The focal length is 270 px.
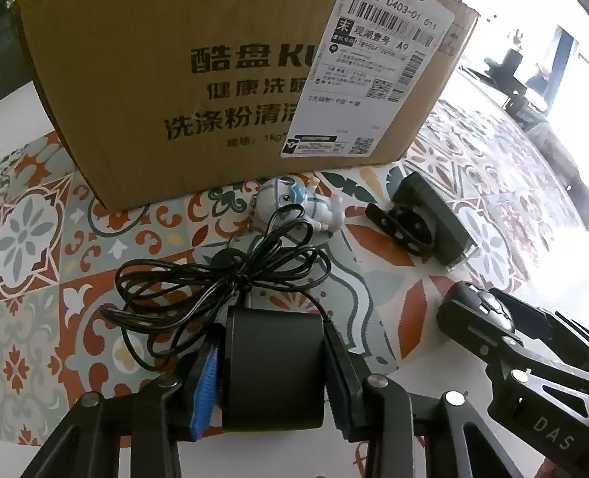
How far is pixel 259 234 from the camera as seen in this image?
0.157 m

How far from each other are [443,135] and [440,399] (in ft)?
1.017

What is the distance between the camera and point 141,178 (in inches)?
5.14

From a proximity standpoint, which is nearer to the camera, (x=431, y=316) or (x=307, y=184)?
(x=431, y=316)

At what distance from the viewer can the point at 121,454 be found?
3.12 inches

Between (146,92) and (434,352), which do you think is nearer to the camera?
(146,92)

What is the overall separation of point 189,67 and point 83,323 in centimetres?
14.1

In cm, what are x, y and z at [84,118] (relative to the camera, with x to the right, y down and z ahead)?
(-9.1, -5.8, 8.3)

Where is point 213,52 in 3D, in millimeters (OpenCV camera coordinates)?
(-30, -78, 87)

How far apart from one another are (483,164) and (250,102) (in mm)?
305

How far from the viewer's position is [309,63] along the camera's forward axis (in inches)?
4.24

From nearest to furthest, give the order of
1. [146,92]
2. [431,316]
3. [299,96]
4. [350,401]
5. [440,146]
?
1. [350,401]
2. [146,92]
3. [299,96]
4. [431,316]
5. [440,146]

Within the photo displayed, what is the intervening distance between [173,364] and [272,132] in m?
0.133

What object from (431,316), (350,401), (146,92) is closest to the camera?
(350,401)

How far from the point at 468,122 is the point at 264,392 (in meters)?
0.457

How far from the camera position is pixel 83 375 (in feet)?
0.312

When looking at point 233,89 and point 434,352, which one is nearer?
point 233,89

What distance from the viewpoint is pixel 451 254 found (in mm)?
157

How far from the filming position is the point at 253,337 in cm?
9.8

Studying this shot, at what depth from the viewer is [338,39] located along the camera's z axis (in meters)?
0.099

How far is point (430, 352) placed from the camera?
139mm

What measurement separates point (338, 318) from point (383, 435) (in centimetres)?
8.9

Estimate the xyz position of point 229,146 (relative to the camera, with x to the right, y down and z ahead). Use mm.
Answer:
(-35, -52, 138)
